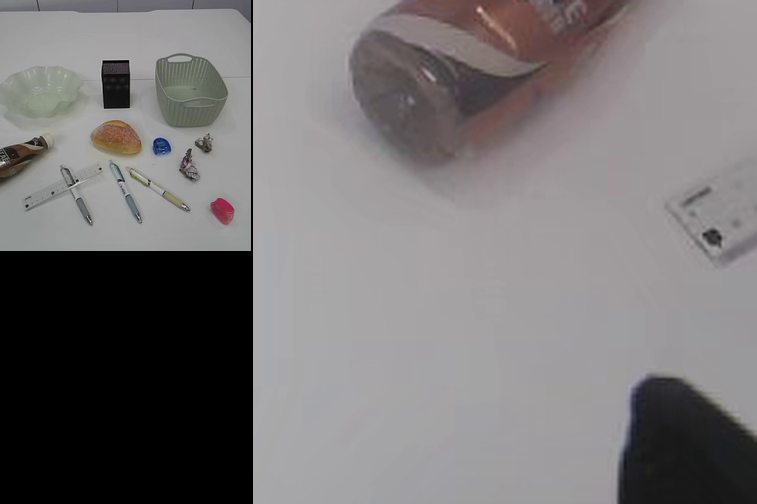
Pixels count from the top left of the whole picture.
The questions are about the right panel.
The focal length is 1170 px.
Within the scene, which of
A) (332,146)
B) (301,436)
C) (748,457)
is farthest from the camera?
(332,146)

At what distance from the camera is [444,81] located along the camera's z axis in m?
0.378

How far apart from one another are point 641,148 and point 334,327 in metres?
0.133

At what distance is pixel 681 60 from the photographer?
1.517 ft

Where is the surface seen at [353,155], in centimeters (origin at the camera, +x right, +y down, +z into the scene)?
(-5.4, -3.5, 42.3)

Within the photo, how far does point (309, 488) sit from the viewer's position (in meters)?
0.357

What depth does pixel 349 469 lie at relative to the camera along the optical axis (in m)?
0.362

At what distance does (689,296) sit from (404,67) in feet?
0.398

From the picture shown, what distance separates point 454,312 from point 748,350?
0.094m

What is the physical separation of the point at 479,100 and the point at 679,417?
0.918 ft

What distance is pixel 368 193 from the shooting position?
415 millimetres

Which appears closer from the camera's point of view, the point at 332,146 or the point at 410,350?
the point at 410,350

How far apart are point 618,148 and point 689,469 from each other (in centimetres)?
33.8

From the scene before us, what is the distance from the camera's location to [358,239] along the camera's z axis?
405 millimetres

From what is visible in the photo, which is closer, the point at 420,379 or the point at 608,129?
the point at 420,379

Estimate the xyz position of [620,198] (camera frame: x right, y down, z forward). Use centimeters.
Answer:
(4.0, -1.9, 42.6)

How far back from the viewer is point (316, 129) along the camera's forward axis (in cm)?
42.7

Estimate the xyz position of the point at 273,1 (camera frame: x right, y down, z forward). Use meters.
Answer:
(-0.092, -0.101, 0.459)

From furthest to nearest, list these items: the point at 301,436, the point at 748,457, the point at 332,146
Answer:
the point at 332,146 → the point at 301,436 → the point at 748,457

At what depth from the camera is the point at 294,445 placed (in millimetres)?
364

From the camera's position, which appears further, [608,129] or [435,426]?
[608,129]

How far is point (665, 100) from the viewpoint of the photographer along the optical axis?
45.1 centimetres

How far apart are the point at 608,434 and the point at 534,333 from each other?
3.9 cm
